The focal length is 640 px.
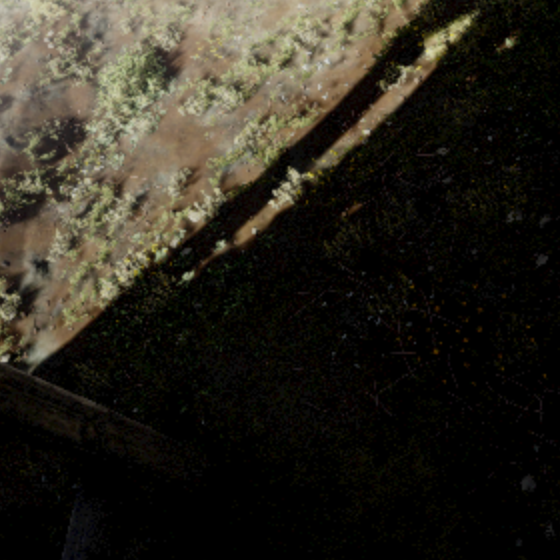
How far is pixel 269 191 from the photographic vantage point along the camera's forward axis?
24.3 feet

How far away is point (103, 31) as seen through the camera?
10497mm

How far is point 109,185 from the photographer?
8790mm

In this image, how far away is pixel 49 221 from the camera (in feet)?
28.6

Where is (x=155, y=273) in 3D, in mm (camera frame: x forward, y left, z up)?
(7323, 1455, 93)

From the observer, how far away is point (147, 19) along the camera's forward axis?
1031 centimetres

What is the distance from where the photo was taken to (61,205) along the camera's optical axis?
8.85 meters

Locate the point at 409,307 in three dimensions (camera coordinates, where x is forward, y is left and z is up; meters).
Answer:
(5.89, -1.09, -0.20)

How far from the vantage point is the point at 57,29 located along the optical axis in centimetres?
1058

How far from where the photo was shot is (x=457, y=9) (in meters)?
7.27

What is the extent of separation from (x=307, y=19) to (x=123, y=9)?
4035 millimetres

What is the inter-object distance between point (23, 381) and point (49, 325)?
14.8 feet

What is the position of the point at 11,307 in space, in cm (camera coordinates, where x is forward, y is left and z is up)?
(793, 345, -35)

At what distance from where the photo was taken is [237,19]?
946 cm
